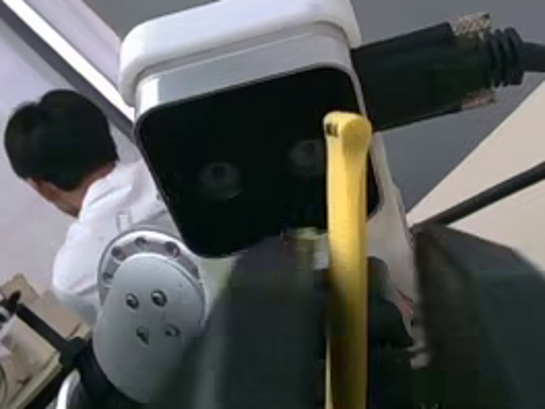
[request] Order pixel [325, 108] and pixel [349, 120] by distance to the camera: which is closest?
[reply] Pixel [349, 120] is nearer.
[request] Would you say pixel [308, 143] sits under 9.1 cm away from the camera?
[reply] no
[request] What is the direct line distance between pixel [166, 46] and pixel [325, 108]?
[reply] Just about 3.1 cm.
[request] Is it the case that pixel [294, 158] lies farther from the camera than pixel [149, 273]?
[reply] no
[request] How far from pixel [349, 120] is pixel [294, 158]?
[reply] The distance is about 4.5 cm.
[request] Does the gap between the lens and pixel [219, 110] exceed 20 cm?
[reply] no
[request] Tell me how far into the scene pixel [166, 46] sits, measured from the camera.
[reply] 14.7 cm or so.
